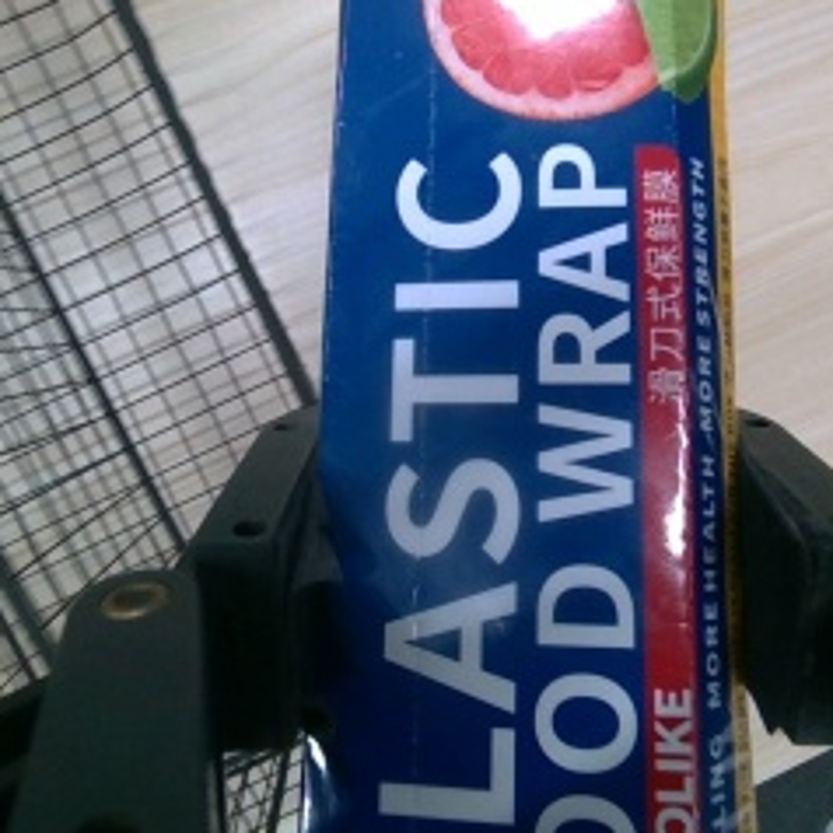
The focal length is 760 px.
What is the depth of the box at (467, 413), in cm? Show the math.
Real size ≈ 4.4 cm
Edge pixels: (323, 413), (726, 413)
Size in the image = 726 − 323 = 403 px
Distance from the camera = focal length × real size / size in the image = 760 × 4.4 / 403 = 8.3 cm
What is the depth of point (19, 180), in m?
0.272
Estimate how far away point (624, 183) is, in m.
0.084
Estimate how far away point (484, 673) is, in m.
0.078
